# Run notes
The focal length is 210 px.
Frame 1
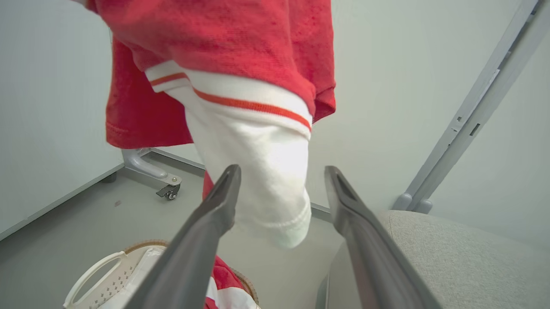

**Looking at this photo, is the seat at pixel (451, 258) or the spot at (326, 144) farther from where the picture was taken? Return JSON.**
{"value": "spot at (326, 144)"}

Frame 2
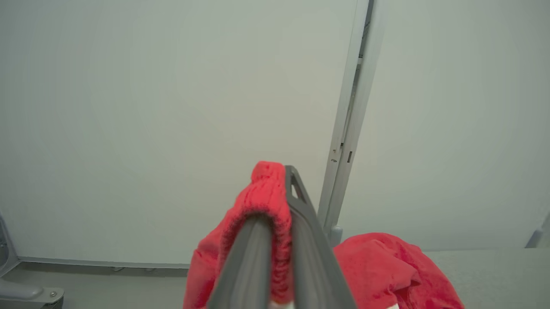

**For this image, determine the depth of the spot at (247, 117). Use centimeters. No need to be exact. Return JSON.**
{"value_cm": 57}

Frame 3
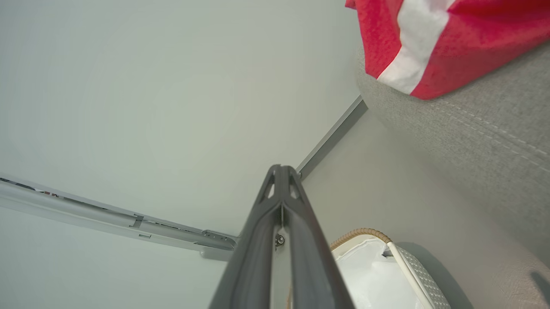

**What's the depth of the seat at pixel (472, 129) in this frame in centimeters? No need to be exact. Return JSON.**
{"value_cm": 16}

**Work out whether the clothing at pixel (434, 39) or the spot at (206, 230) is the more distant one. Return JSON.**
{"value": "spot at (206, 230)"}

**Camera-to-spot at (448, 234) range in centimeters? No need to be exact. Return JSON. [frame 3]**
{"value_cm": 40}

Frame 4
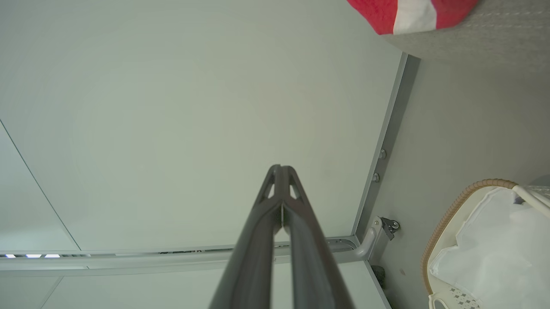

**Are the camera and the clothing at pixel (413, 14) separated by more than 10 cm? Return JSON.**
{"value": true}

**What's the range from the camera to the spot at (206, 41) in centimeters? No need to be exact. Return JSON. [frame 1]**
{"value_cm": 10}

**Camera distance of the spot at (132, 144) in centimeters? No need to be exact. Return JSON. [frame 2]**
{"value_cm": 55}

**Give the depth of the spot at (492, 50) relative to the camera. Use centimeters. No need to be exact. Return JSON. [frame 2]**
{"value_cm": 58}

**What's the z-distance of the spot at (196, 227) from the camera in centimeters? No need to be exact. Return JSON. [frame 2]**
{"value_cm": 65}

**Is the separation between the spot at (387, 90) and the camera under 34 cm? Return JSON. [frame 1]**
{"value": false}

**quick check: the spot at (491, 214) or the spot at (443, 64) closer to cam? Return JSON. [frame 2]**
{"value": "spot at (443, 64)"}

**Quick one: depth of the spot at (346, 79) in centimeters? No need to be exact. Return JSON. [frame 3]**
{"value_cm": 63}

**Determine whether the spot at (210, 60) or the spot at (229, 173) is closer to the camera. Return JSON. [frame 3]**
{"value": "spot at (210, 60)"}

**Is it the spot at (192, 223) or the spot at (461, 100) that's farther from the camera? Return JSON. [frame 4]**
{"value": "spot at (192, 223)"}

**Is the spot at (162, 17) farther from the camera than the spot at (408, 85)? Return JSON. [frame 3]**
{"value": true}

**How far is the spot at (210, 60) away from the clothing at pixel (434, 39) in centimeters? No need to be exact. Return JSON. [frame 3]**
{"value_cm": 52}

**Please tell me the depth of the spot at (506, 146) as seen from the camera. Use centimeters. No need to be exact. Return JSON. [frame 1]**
{"value_cm": 53}

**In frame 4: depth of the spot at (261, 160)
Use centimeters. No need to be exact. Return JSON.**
{"value_cm": 73}

